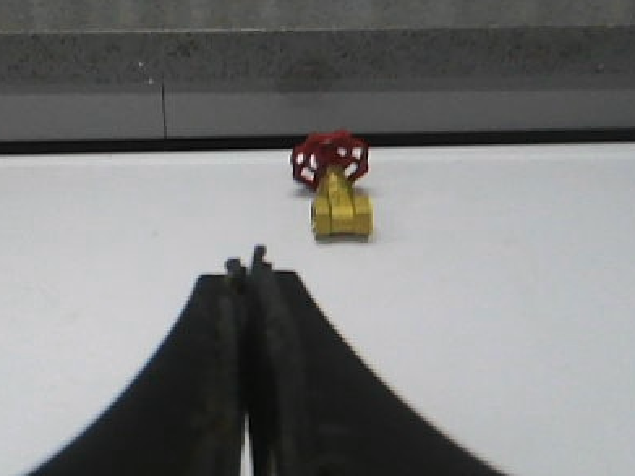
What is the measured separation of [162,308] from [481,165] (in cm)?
27.1

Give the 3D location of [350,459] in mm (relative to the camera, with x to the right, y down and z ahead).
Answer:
(3, 19, 73)

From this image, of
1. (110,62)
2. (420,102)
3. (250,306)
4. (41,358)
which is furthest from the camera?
(420,102)

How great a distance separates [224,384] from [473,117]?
0.54 meters

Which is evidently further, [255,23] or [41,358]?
[255,23]

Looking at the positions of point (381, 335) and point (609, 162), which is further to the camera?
point (609, 162)

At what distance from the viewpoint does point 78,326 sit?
0.41 m

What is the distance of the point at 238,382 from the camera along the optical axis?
9.3 cm

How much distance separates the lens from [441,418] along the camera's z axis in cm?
36.9

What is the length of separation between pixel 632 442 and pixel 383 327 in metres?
0.12

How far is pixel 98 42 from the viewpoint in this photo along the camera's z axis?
53.5 centimetres

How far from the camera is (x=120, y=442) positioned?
7.5cm

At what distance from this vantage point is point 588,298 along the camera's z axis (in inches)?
17.75

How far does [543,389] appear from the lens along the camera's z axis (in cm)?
38.8

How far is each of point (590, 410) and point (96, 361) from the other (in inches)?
8.92

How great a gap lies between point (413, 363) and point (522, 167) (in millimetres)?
238

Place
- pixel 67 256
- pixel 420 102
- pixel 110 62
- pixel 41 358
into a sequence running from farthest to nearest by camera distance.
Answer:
pixel 420 102, pixel 110 62, pixel 67 256, pixel 41 358

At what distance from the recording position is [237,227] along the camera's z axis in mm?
499

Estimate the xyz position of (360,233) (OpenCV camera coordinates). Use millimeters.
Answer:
(26, -3, 486)

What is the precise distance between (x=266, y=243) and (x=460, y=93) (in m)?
0.20

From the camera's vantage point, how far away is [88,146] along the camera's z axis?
582 millimetres

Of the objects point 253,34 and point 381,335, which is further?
point 253,34

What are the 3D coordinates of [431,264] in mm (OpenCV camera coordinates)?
(65, 15, 473)
